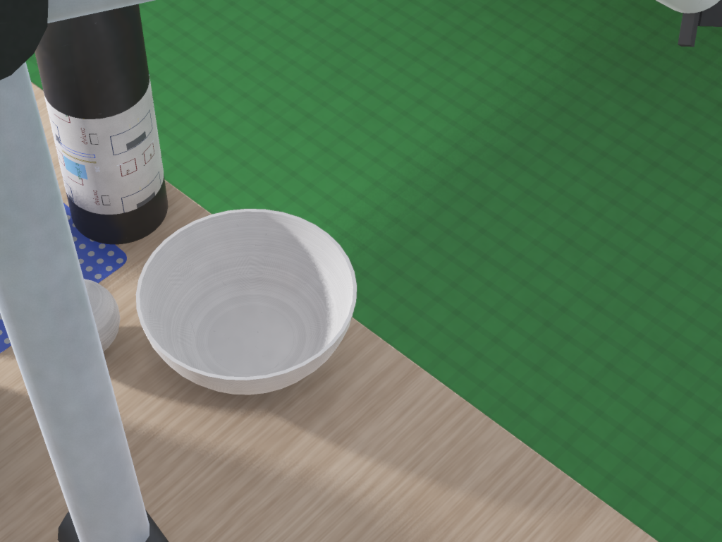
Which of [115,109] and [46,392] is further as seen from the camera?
[115,109]

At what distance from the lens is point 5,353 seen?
123.9 centimetres

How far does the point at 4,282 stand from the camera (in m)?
0.72

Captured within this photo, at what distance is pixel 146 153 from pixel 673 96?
1.59 meters

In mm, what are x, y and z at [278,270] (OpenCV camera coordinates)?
(-71, 0, 1270)

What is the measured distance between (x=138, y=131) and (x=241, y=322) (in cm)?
18.2

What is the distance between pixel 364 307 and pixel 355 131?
1.294ft

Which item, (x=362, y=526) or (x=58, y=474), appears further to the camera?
(x=362, y=526)

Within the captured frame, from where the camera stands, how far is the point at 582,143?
2570mm

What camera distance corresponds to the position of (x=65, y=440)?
32.57 inches

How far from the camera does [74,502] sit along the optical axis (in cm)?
88.7

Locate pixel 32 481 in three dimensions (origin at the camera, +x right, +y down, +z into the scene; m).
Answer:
(-0.258, 0.165, 1.159)

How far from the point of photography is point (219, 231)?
1.26 metres

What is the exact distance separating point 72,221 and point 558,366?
110.4cm

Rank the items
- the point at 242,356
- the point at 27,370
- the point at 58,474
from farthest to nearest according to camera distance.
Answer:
the point at 242,356 → the point at 58,474 → the point at 27,370

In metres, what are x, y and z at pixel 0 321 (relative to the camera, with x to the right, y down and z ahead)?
(-0.308, 0.043, 1.261)

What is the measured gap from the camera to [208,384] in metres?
1.16

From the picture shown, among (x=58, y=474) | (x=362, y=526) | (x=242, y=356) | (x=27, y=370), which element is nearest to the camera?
(x=27, y=370)

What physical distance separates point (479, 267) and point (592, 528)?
127.3 centimetres

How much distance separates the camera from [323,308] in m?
1.25

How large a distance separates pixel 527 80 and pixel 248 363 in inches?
61.36

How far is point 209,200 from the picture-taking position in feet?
8.15
